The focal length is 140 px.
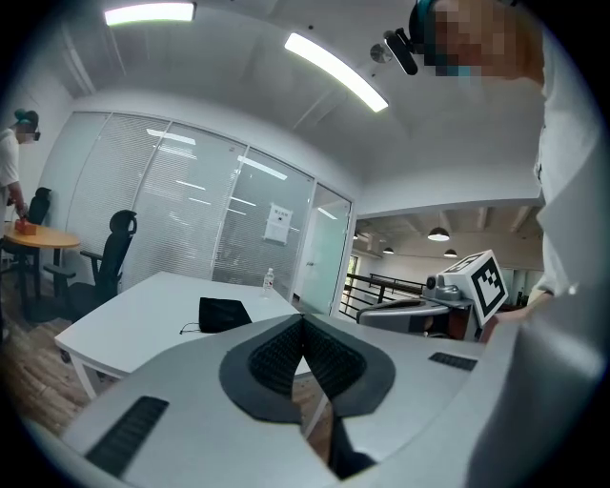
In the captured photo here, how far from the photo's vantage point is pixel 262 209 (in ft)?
5.784

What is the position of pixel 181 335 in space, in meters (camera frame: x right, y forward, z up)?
(-0.410, 0.353, -0.308)

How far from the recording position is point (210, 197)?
1436 millimetres

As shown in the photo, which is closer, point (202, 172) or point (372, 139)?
point (202, 172)

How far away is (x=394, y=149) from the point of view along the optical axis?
2191 millimetres

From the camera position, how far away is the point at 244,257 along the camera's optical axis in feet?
5.480

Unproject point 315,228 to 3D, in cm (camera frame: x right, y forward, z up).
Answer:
(22.5, 233.5, 27.0)

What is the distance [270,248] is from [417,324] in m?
1.805

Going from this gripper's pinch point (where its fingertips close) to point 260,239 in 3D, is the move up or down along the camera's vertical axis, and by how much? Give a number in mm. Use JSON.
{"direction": "up", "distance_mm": 116}

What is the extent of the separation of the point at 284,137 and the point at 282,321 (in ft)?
8.103

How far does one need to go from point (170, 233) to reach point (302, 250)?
1.678 meters

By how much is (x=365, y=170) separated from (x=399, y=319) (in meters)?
3.354

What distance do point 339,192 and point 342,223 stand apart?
57.9 centimetres

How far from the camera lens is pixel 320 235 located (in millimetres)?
2383

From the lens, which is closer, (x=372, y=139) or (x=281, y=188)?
(x=281, y=188)

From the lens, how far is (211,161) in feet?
4.623

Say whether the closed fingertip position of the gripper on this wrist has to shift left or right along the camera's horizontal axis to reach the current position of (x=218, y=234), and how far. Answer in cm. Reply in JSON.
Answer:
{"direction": "left", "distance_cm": 96.3}

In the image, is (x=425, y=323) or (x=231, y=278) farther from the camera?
(x=231, y=278)

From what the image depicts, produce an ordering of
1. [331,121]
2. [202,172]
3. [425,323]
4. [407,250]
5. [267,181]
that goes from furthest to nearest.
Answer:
[407,250] → [331,121] → [267,181] → [202,172] → [425,323]

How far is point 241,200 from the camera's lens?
63.98 inches

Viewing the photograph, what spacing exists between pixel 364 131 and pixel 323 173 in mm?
1176

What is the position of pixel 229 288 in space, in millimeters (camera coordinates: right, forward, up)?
(-564, 1015, -338)

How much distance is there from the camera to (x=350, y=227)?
2550 mm

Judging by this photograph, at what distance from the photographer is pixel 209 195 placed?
4.694 feet

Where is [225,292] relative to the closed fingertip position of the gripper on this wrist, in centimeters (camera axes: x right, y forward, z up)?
(-54.6, 80.0, -28.0)

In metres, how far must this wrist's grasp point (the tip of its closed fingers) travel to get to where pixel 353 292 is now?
3.248

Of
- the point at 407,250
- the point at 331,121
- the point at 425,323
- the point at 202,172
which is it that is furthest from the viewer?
the point at 407,250
